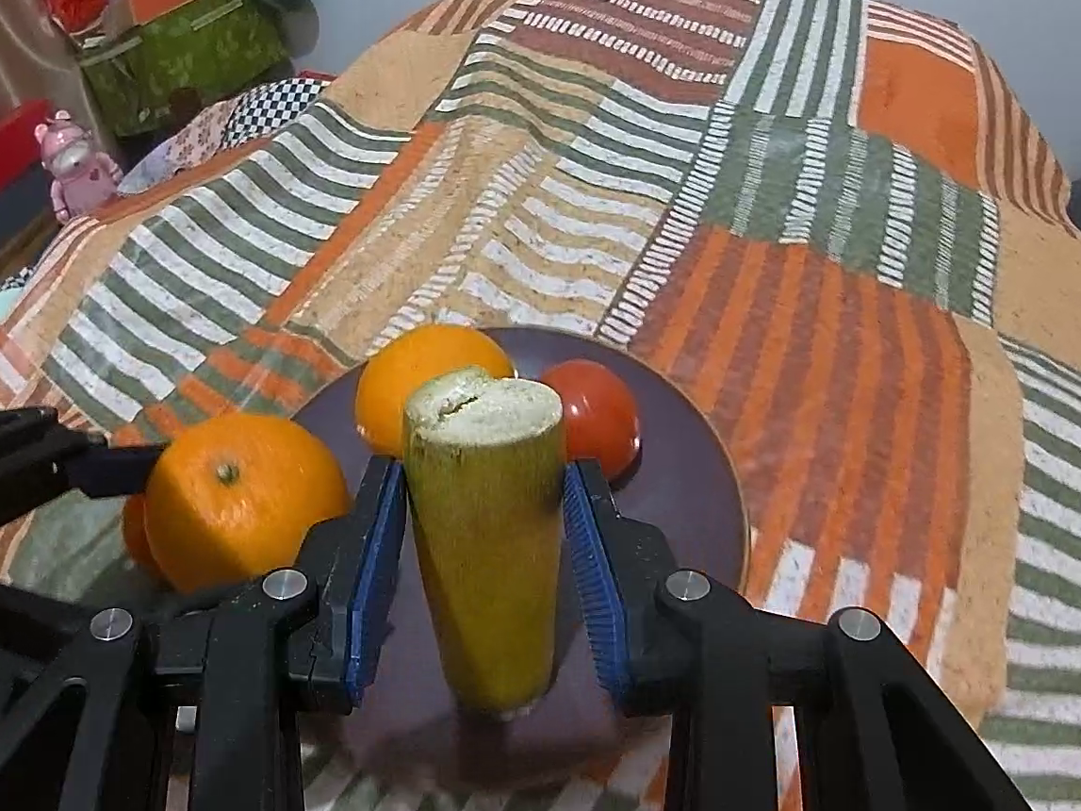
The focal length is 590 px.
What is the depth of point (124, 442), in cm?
25.6
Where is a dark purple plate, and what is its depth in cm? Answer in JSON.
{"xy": [409, 729], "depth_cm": 15.5}
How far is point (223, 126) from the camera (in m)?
0.891
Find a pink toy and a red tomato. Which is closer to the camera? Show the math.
Pink toy: pixel (84, 171), depth ≈ 78.0 cm
Red tomato: pixel (602, 426), depth ≈ 20.1 cm
Compare the depths: 20.1 < 78.0
Closer to the camera: red tomato
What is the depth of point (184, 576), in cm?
14.5
